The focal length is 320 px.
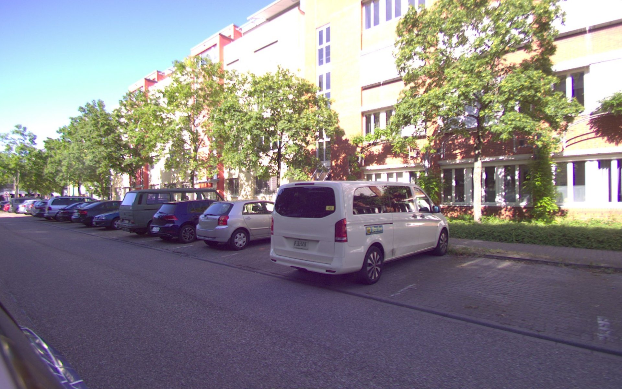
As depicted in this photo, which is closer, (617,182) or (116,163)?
(617,182)

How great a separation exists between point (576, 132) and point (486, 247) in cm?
816

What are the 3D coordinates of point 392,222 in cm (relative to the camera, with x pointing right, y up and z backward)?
(165, -53, -617)

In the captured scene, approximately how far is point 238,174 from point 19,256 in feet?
63.8

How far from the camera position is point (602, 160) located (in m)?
13.1

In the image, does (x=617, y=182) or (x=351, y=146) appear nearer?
(x=617, y=182)

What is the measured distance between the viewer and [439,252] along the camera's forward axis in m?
8.13

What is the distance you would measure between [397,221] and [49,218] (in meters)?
25.3

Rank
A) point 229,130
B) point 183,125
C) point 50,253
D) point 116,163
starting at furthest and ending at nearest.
point 116,163 > point 183,125 > point 229,130 > point 50,253

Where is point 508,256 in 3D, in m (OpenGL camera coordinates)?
(4.83, -1.46, -7.74)

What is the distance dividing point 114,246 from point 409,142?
1224 centimetres

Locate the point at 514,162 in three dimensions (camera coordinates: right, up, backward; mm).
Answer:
(9421, 1337, -14591)

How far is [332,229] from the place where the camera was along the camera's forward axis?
17.2ft

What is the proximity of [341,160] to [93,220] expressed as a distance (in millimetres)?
14057

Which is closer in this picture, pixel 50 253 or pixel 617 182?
pixel 50 253

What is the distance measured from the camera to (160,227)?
1080cm

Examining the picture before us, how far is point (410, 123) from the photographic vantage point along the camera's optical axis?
36.4 feet

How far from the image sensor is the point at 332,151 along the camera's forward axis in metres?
21.2

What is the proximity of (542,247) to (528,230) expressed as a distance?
38.8 inches

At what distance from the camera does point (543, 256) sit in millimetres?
7553

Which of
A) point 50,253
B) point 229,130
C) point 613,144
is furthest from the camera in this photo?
point 229,130

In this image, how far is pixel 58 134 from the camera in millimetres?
43941

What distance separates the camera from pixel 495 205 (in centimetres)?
1519
